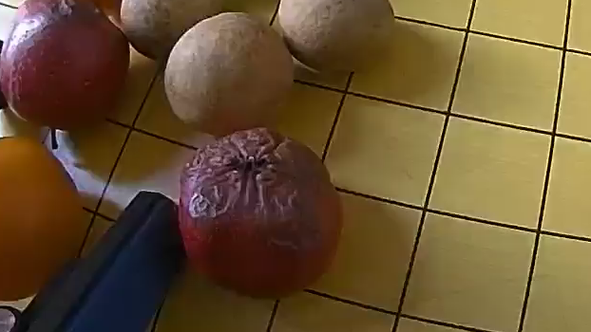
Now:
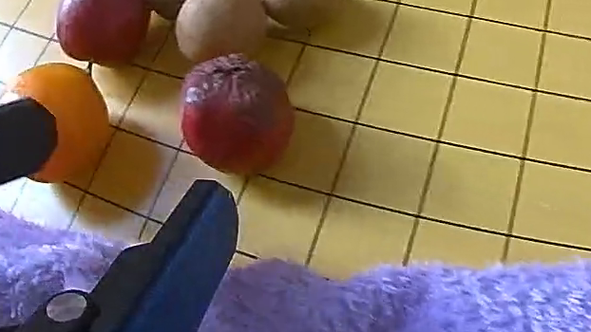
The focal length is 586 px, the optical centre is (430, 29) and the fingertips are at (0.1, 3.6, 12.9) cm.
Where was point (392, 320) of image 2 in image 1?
out of view
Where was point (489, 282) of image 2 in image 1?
out of view
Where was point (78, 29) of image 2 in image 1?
[29, 87]
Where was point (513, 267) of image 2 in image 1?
out of view
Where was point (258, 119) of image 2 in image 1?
[295, 237]
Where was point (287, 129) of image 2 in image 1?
[333, 233]
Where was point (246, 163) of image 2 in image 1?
[283, 295]
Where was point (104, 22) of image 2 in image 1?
[64, 73]
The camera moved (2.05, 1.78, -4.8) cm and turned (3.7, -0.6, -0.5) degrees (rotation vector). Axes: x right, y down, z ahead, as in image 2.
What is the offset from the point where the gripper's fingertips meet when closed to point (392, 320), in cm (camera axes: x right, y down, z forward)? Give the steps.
Same point in image 1: out of view, so can't triangulate
Estimated depth ≈ 11.4 cm
Right of the camera ≈ -0.8 cm
Down from the camera ≈ 6.2 cm
From the fingertips = (right, down, depth) - fingertips = (-0.8, 6.2, 11.4) - (0.1, 3.6, 12.9) = (-0.9, 2.6, -1.5) cm
Between the fingers? no
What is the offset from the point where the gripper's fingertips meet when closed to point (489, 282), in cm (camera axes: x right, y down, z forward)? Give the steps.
Same point in image 1: out of view, so can't triangulate
Estimated depth ≈ 12.0 cm
Right of the camera ≈ 1.3 cm
Down from the camera ≈ 5.6 cm
From the fingertips = (right, down, depth) - fingertips = (1.3, 5.6, 12.0) - (0.1, 3.6, 12.9) = (1.2, 2.0, -0.9) cm
Between the fingers? maybe
